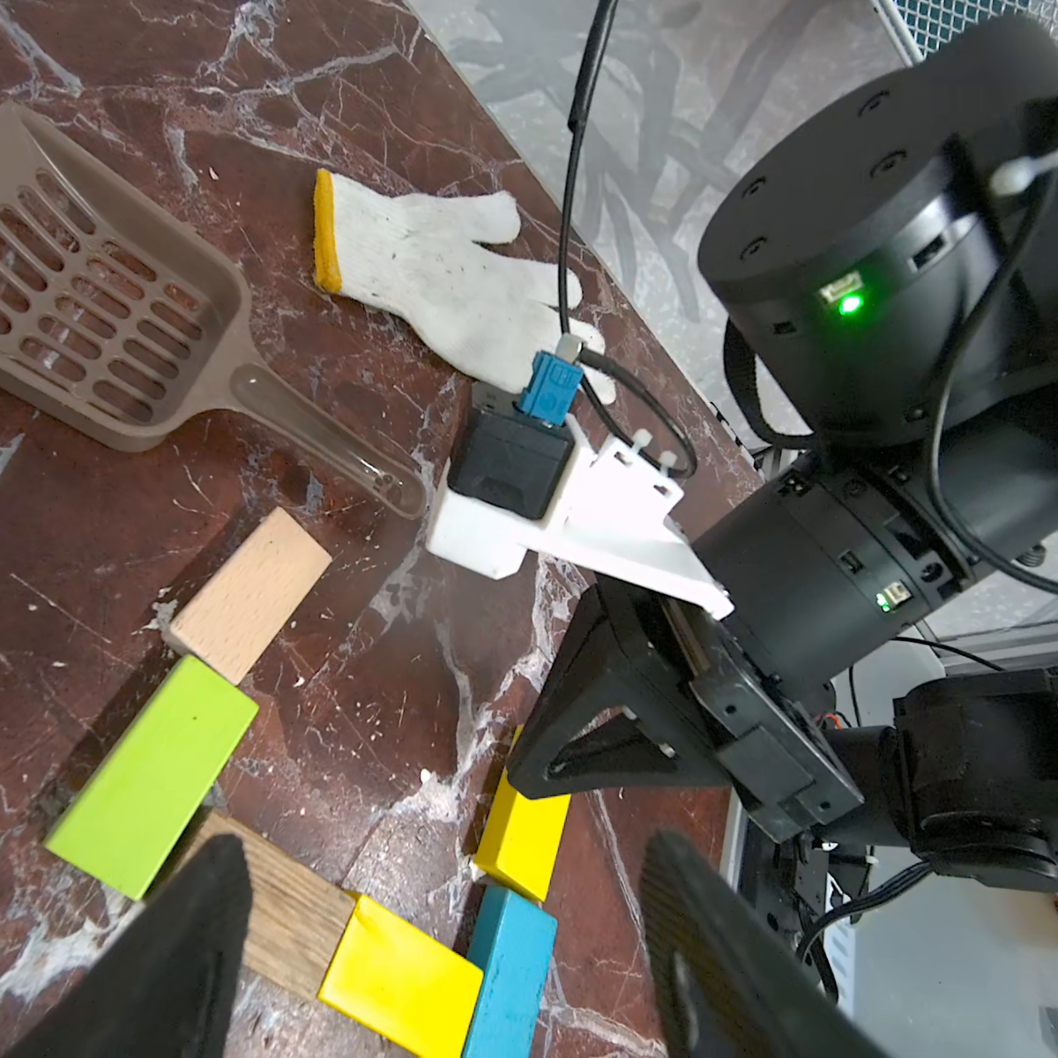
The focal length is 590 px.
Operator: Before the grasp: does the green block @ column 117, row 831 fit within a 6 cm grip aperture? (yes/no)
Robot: yes
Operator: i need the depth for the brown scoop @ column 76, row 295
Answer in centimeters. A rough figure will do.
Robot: about 22 cm
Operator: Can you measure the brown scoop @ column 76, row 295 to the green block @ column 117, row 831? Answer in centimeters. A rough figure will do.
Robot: about 18 cm
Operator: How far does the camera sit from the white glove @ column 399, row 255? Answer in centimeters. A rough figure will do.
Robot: about 32 cm
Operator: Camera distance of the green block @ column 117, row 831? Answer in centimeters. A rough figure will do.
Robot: about 17 cm
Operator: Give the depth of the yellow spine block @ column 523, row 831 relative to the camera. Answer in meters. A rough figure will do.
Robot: about 0.25 m
